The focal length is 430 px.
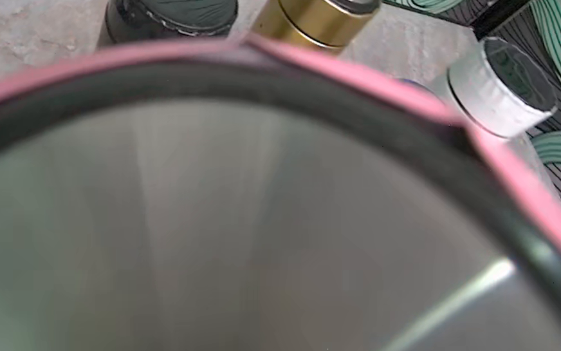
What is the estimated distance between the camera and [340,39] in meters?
0.299

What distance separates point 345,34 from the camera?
29.5 centimetres

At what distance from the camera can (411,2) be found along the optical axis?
85.0cm

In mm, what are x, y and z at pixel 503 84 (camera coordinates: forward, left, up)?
(317, -141, 58)

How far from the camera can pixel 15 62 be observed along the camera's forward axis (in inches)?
14.54

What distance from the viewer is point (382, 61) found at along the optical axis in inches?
27.17

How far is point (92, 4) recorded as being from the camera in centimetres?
44.7

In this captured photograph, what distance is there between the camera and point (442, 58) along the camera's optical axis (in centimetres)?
78.4

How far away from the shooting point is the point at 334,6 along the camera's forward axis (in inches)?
10.78

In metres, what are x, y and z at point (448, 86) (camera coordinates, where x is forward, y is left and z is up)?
(0.344, -0.117, 0.063)

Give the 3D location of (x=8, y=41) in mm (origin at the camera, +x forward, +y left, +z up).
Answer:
(373, 268, 122)

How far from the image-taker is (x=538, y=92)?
33.6cm
